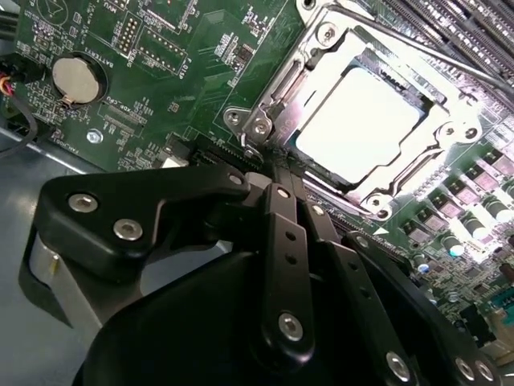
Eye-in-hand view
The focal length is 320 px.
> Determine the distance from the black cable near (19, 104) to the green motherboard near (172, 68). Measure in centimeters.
6.5 cm
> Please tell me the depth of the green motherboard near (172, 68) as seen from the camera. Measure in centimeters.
13.7 cm
